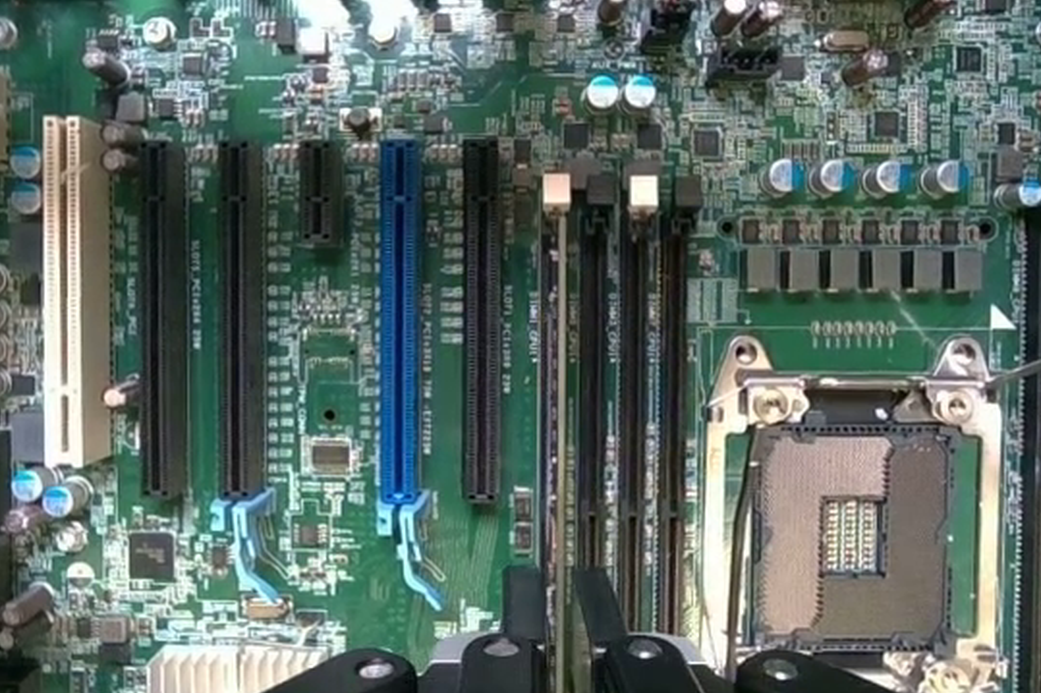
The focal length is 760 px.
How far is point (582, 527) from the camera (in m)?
0.195
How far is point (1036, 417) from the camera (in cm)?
19.3
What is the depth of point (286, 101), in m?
0.197
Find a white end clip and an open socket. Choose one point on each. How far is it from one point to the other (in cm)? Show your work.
White end clip: pixel (559, 192), depth ≈ 17.7 cm
Open socket: pixel (846, 529), depth ≈ 19.5 cm
Offset across the image ≈ 11.3 cm
Depth offset = 19.5 - 17.7 = 1.8 cm
Straight-line distance = √(offset across the image² + depth offset²) = √(11.3² + 1.8²) = 11.4 cm
